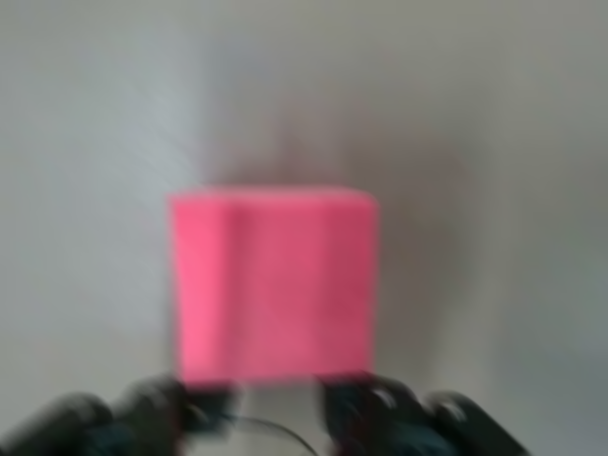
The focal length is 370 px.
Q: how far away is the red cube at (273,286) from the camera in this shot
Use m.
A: 0.112
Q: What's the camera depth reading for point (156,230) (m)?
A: 0.168
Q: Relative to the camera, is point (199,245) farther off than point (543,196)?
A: No.
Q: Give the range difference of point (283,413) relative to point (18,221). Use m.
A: 0.029
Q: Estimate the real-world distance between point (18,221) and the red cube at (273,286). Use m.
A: 0.128
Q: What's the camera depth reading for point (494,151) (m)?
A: 0.180
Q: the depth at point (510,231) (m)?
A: 0.188
